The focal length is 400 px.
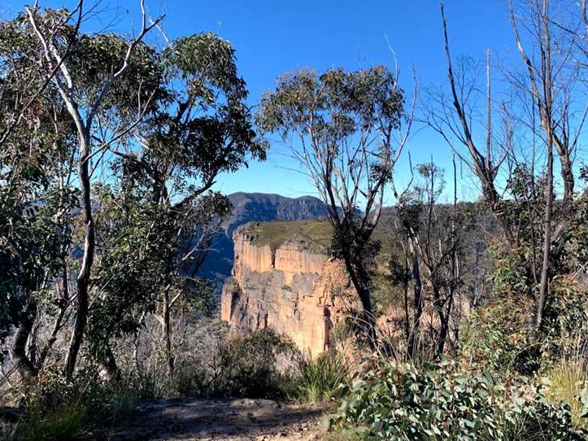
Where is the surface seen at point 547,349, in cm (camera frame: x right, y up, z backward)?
(295, -150, -459)

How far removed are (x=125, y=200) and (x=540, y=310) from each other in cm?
549

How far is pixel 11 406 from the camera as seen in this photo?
400 centimetres

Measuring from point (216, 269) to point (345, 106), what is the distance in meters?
61.5

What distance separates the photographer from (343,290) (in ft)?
39.8

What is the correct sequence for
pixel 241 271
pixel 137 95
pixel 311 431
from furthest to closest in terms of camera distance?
pixel 241 271, pixel 137 95, pixel 311 431

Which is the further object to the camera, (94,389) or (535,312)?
(535,312)

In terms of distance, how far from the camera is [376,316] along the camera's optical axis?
986 cm

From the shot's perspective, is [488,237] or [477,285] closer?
[488,237]

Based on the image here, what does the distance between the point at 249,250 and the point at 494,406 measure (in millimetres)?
48545

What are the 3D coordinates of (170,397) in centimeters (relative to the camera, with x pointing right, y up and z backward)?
(-162, -233, -540)

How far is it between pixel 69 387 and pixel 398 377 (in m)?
3.21

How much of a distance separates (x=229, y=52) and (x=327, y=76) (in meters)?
2.52

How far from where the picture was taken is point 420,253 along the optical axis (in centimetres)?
989

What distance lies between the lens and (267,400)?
4480 mm

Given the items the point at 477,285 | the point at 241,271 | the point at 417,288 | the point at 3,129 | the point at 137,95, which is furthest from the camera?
the point at 241,271

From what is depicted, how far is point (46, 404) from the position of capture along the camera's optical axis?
11.8 ft

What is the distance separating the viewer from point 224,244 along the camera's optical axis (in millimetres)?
67382

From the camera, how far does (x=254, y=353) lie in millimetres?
7249

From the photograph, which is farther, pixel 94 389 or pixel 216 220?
pixel 216 220

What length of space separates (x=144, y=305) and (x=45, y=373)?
1351 millimetres

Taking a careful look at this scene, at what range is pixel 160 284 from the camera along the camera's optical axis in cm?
535

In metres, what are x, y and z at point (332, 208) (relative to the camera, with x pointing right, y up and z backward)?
(0.83, 0.26, -8.74)
